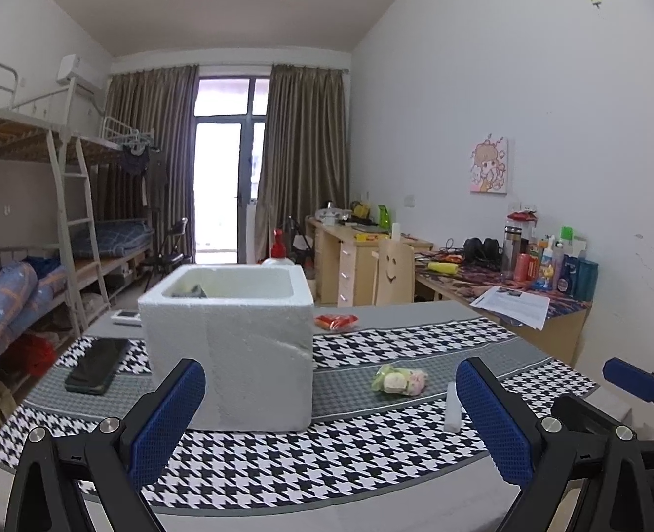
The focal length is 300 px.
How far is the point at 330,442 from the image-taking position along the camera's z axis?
302 millimetres

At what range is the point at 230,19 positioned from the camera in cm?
252.2

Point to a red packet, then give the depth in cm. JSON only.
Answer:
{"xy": [336, 321], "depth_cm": 59.1}

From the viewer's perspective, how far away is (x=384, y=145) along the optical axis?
2.73 metres

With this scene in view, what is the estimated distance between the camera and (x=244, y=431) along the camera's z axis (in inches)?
12.13

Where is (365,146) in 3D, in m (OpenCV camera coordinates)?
(0.435, -1.335, 3.215)

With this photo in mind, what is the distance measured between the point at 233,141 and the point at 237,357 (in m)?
3.90

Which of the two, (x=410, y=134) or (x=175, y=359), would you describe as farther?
(x=410, y=134)

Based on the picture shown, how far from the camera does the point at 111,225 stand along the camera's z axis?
2.88 meters

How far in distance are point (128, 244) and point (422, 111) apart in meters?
3.00

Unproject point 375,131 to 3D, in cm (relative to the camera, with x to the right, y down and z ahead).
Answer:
(50.4, -139.7, 292.0)

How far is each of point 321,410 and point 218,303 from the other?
199mm

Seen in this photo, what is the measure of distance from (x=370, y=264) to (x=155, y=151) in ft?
9.30

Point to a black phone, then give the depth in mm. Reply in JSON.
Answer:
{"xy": [98, 365], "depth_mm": 365}

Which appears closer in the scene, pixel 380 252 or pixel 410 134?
pixel 380 252

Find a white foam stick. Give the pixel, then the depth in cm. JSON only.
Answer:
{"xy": [452, 407], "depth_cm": 34.8}

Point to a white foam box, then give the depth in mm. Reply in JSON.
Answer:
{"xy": [234, 347], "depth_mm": 277}

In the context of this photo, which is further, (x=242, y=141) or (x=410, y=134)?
(x=242, y=141)

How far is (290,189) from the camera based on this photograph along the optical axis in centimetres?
369.4

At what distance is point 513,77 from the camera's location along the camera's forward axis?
110.7cm

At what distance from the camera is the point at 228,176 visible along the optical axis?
3.68 meters
